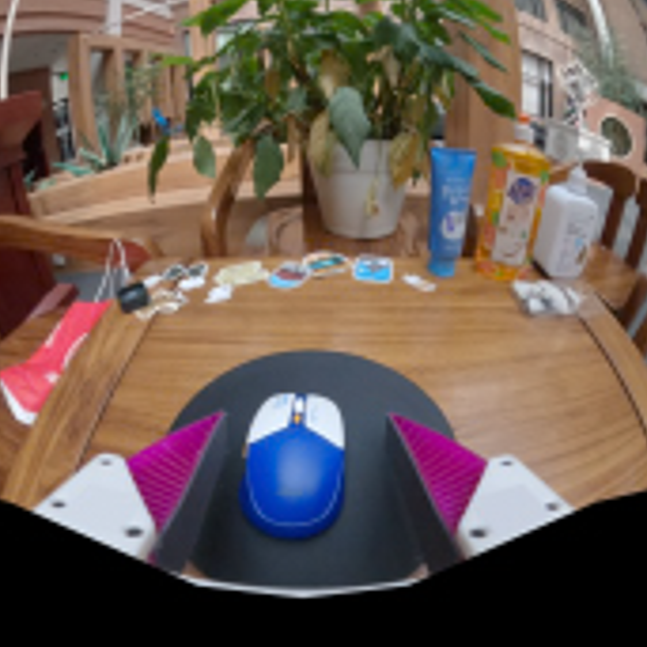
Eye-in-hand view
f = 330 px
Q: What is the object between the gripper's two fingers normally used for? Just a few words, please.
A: moving a computer's cursor and clicking
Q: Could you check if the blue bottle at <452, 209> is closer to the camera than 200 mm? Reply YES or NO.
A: NO
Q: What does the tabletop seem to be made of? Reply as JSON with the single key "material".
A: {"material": "wood"}
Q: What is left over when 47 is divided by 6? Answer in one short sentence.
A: The remainder is 5.
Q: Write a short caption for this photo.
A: Gripper over a tabletop workspace
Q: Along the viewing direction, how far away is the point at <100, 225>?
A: 1343 mm
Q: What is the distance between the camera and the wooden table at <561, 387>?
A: 248 mm
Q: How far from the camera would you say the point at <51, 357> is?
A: 460 mm
